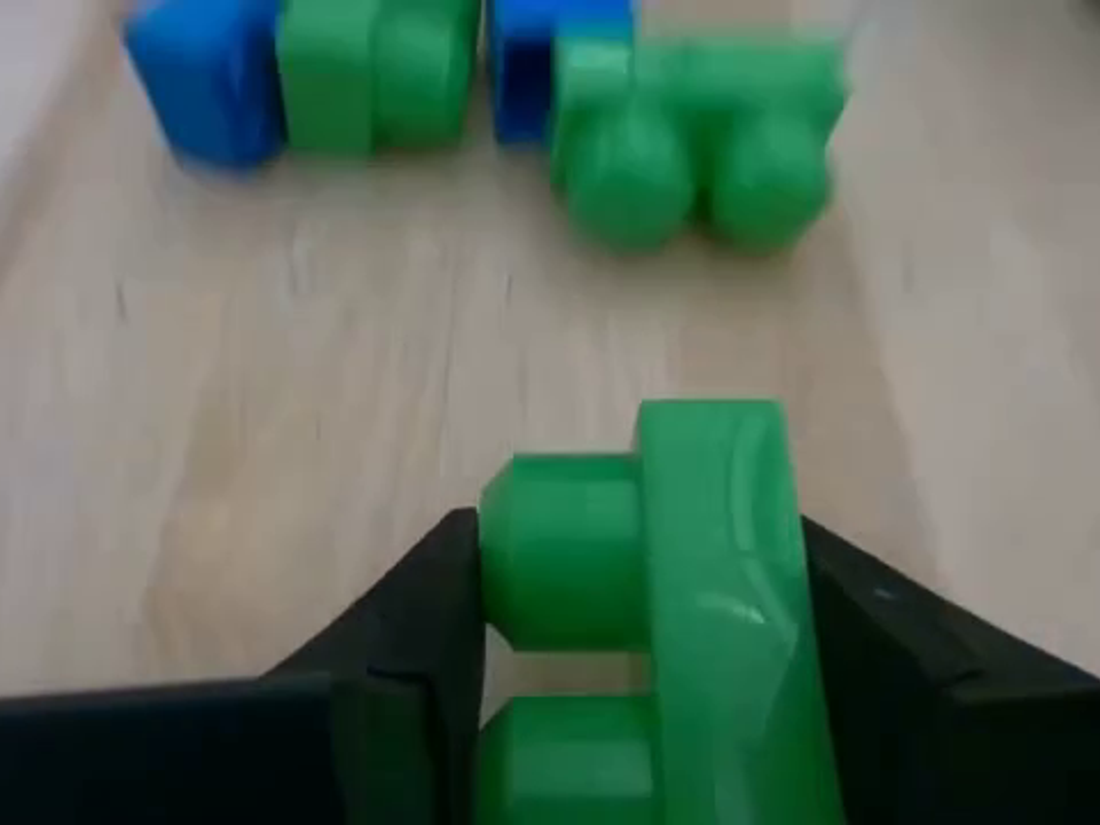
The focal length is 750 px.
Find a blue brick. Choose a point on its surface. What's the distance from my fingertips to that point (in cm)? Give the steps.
Where the fingertips would meet: pixel (625, 545), depth ≈ 10.9 cm
Blue brick: pixel (200, 42), depth ≈ 14.6 cm
Ahead = object depth − fingertip depth = 14.6 − 10.9 = 3.7 cm
Right of the fingertips ≈ -8.0 cm
Down from the fingertips ≈ -9.3 cm
Distance = √(ahead² + right² + down²) = √(3.7² + (-8.0)² + (-9.3)²) = 12.8 cm
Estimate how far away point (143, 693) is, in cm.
3.7
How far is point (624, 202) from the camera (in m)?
0.155
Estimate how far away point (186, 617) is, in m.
0.120
